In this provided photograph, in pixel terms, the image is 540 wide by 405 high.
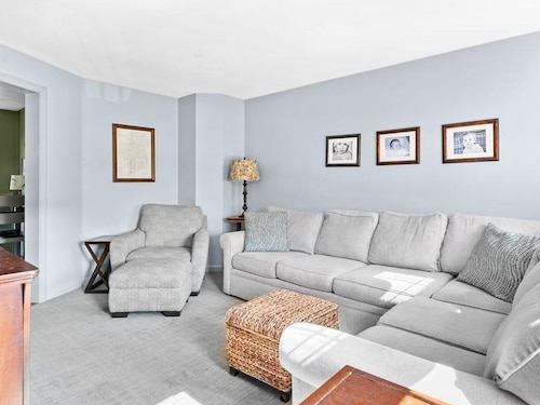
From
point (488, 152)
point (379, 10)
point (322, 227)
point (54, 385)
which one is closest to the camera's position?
point (54, 385)

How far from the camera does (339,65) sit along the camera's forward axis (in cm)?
351

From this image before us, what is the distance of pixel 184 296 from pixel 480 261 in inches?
94.3

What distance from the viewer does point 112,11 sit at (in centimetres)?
237

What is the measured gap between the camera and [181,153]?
476cm

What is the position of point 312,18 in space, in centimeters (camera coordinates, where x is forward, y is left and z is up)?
(253, -31, 134)

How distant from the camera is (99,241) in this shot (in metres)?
3.75

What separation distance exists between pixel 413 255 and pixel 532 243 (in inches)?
33.5

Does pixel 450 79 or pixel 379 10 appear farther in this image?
pixel 450 79

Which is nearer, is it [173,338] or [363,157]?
[173,338]

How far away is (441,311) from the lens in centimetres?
202

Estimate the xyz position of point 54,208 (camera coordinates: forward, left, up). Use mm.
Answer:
(3530, 2246, -67)

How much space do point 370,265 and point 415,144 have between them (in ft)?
4.13

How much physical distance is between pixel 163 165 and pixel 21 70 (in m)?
1.94

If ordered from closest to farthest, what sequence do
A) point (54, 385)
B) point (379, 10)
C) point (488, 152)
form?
point (54, 385) → point (379, 10) → point (488, 152)

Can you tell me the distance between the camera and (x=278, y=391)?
205 centimetres

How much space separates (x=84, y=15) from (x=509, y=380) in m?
3.05

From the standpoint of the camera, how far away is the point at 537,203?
281cm

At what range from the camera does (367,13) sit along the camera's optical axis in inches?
96.8

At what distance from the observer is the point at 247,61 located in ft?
11.1

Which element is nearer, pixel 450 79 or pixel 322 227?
pixel 450 79

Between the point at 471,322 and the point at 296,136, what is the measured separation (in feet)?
9.61

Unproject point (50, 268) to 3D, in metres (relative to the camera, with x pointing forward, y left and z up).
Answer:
(3.51, 2.28, -0.68)
